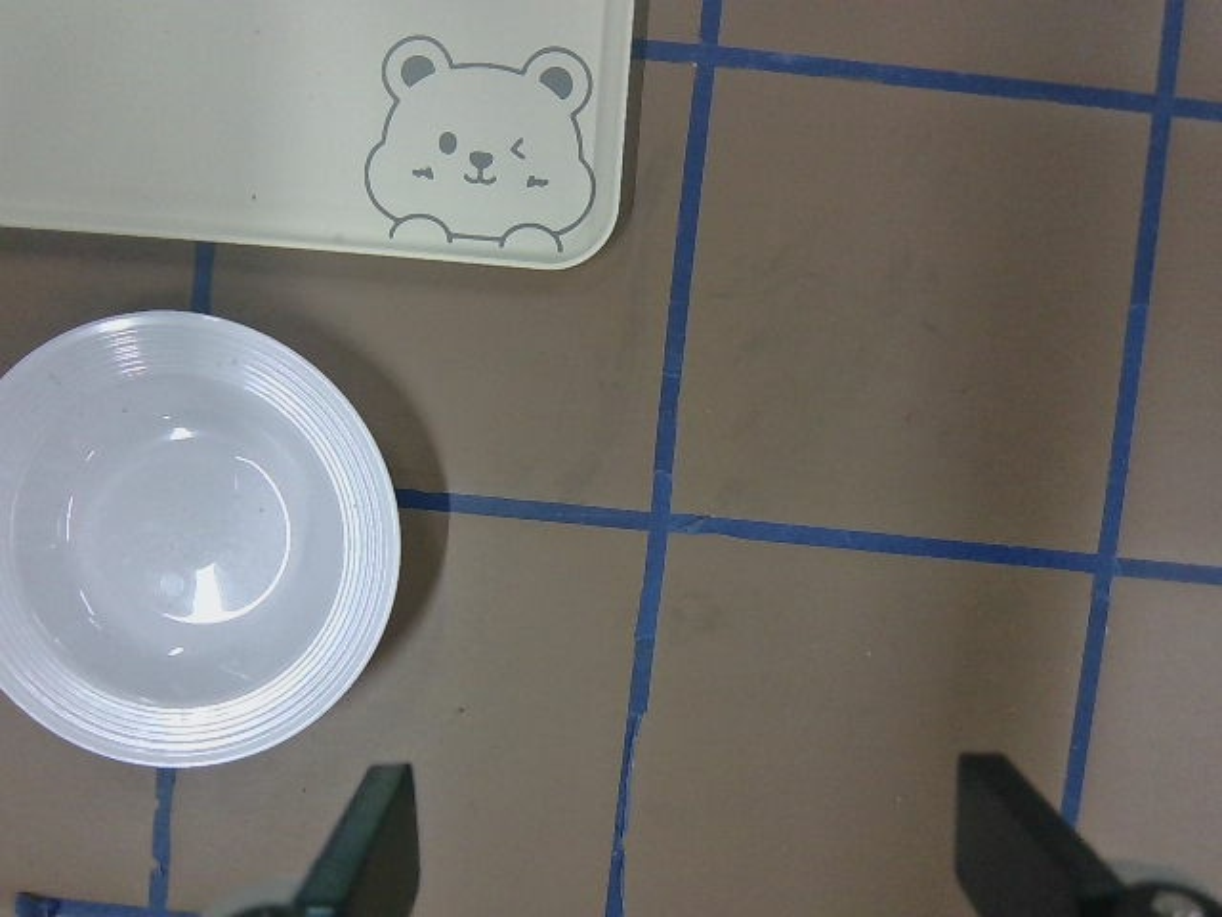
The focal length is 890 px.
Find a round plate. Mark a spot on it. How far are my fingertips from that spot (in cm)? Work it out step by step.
Where the fingertips would meet: at (680, 778), depth ≈ 16.0 cm
Round plate: at (201, 514), depth ≈ 45.7 cm
Ahead = object depth - fingertip depth = 45.7 - 16.0 = 29.7 cm
Right of the fingertips ≈ -22.5 cm
Down from the fingertips ≈ -2.9 cm
Total distance = √(ahead² + right² + down²) = √(29.7² + (-22.5)² + (-2.9)²) = 37.4 cm
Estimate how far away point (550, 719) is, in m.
0.473
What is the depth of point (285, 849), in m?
0.477
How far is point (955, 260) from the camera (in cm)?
45.8
